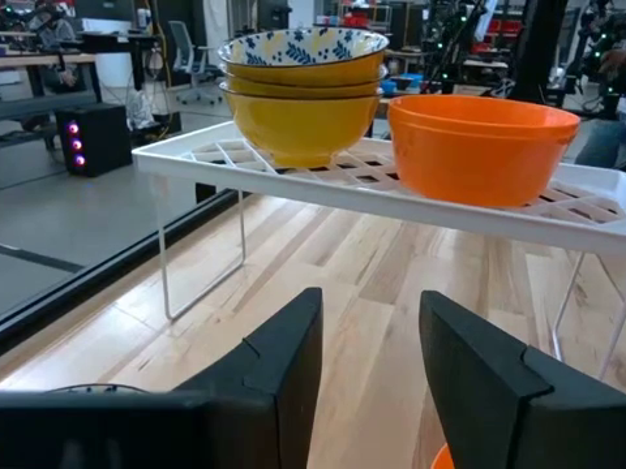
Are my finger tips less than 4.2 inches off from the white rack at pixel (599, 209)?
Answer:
No
